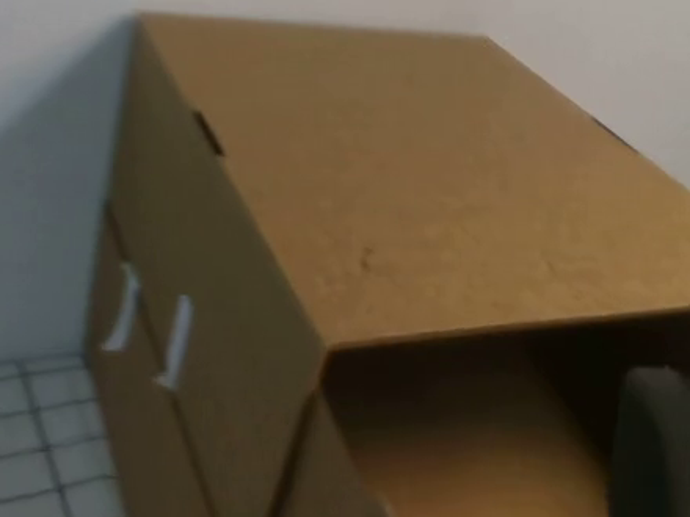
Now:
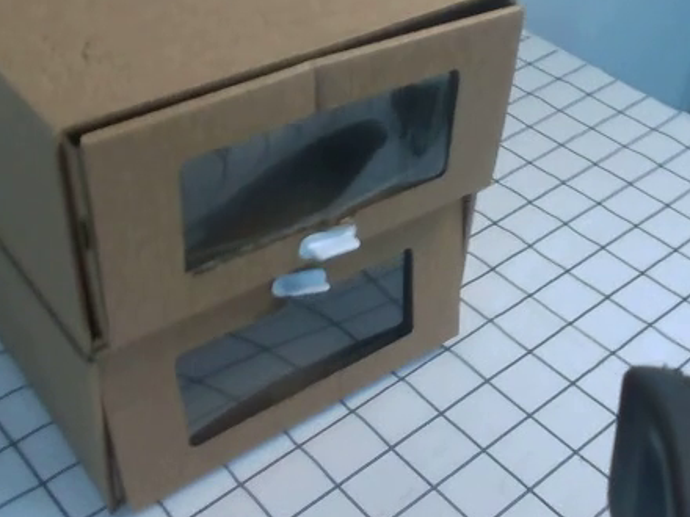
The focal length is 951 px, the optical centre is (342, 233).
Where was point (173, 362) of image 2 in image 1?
out of view
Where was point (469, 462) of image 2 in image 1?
out of view
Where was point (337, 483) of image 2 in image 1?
out of view
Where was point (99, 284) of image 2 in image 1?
[301, 513]
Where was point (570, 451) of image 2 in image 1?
out of view
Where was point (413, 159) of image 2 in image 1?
hidden
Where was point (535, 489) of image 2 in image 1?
out of view
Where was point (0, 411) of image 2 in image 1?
out of view
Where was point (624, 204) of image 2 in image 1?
out of view
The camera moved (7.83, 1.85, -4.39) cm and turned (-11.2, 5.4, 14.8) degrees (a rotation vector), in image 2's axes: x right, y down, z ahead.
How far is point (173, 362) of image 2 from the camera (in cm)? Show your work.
In image 1: out of view, so can't triangulate
Estimated depth ≈ 51.3 cm
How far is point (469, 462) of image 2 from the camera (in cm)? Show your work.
In image 1: out of view, so can't triangulate
Estimated depth ≈ 61.6 cm
